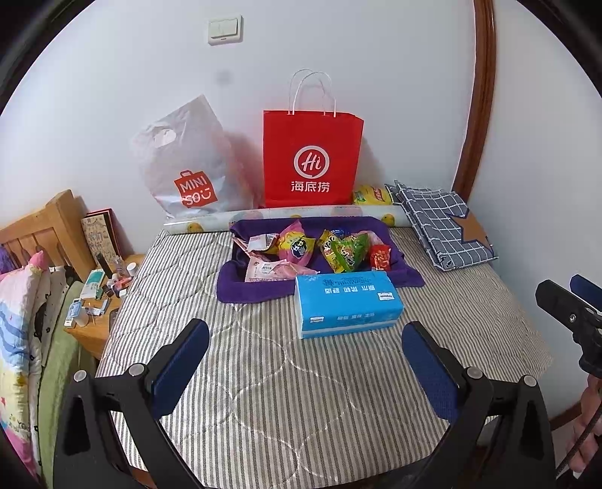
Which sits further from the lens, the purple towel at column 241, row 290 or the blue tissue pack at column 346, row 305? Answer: the purple towel
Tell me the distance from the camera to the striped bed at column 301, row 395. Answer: Roughly 0.265 m from the viewpoint.
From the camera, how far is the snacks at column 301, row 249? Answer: Its depth is about 0.429 m.
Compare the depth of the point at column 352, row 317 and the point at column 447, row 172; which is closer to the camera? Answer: The closer one is the point at column 352, row 317.
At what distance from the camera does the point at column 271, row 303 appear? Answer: Roughly 0.386 m from the viewpoint.
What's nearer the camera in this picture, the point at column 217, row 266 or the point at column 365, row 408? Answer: The point at column 365, row 408 is closest.
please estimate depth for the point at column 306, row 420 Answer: The camera is 0.237 m from the point at column 306, row 420.
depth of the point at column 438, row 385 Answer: About 0.068 m from the camera.
